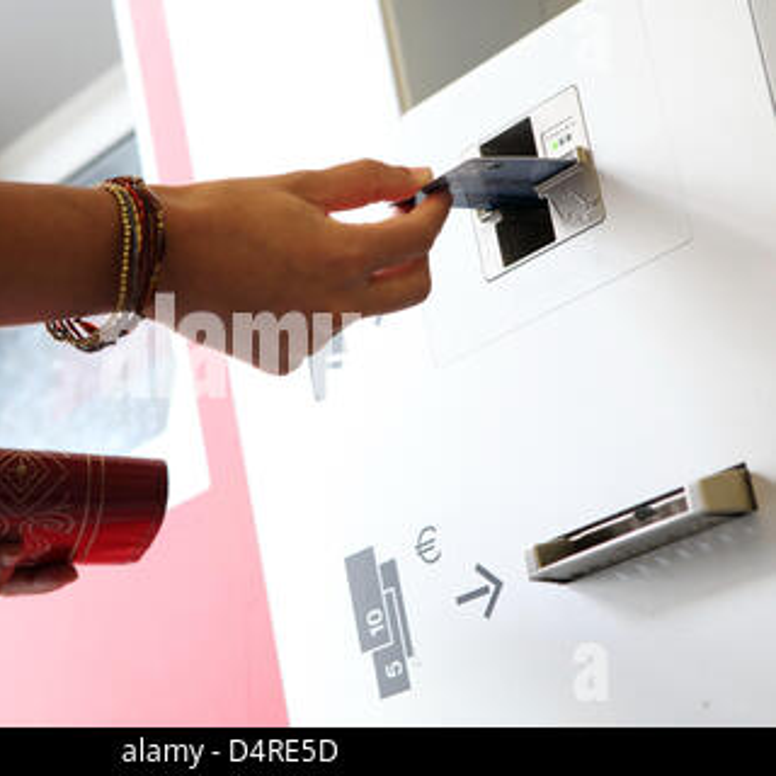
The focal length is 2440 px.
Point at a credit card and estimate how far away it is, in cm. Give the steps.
Pixel: (493, 183)
Edges: (396, 204), (575, 163)
Apparent size = √((575 − 396)² + (204 − 163)²) = 184 px
True size ≈ 7.9 cm
Distance from the camera = focal length × true size ÷ apparent size = 2440 × 7.9 ÷ 184 = 104.8 cm
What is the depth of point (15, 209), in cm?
75.1
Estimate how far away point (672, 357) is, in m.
1.022
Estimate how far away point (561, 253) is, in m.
1.078
